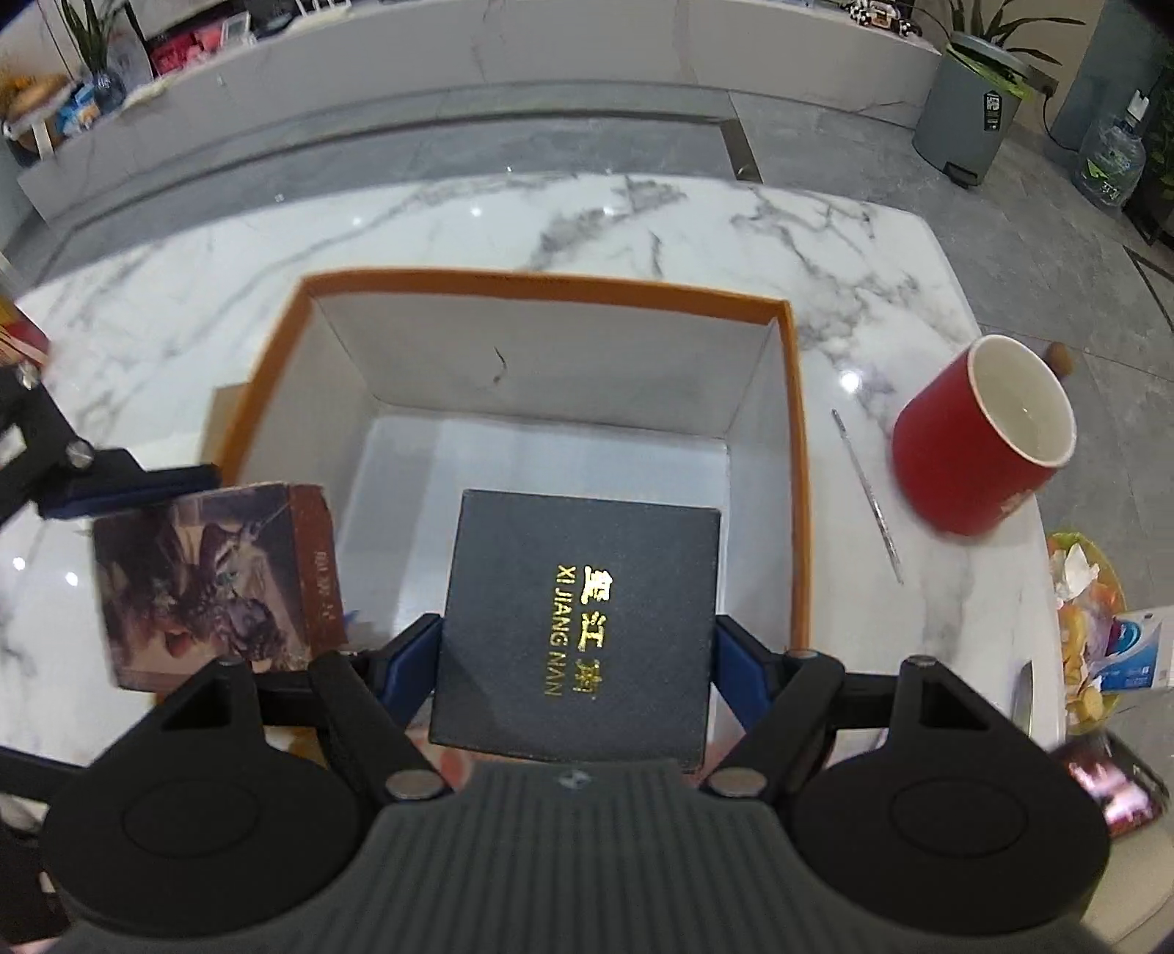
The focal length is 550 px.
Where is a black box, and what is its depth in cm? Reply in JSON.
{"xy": [577, 641], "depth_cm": 11.7}
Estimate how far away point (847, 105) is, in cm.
110.0
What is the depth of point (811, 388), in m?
0.312
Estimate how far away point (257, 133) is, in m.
1.116
